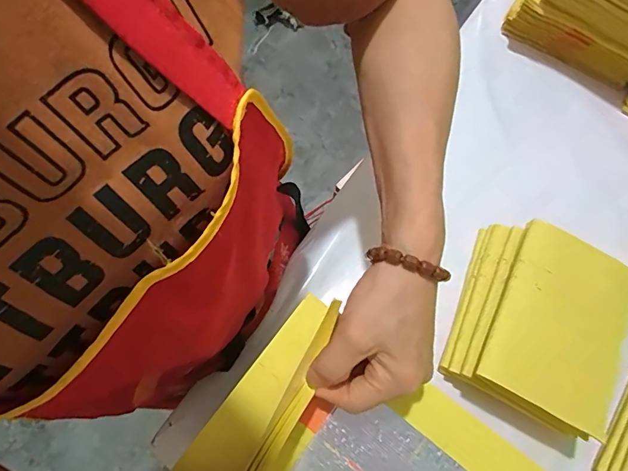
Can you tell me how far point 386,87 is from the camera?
0.271m

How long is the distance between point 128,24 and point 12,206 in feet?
0.251

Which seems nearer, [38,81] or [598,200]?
[38,81]

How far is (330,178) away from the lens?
1493mm

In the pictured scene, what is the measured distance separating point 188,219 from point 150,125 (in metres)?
0.050

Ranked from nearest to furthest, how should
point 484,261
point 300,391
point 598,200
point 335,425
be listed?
point 300,391 < point 335,425 < point 484,261 < point 598,200

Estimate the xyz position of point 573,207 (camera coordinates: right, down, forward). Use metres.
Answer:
(0.309, -0.033, 0.521)

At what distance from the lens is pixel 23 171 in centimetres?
14.4

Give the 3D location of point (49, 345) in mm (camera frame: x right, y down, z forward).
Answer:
(-114, 48, 179)

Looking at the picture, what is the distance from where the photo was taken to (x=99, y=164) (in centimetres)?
16.2

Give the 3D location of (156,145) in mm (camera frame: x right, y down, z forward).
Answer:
(-64, -37, 172)

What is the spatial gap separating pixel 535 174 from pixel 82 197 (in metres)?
0.518

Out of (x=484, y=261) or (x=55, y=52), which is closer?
(x=55, y=52)

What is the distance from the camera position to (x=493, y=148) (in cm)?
54.8

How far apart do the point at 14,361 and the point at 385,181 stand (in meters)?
0.217

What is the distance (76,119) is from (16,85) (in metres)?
0.021

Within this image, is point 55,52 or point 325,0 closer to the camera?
point 55,52

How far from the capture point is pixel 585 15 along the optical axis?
1.562 feet

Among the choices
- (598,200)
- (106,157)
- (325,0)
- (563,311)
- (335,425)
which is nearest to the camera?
(106,157)

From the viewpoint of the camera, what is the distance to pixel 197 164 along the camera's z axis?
0.188 metres

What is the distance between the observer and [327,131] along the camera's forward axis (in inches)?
61.47

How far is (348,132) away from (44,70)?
4.830 feet

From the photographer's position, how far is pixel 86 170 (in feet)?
0.526
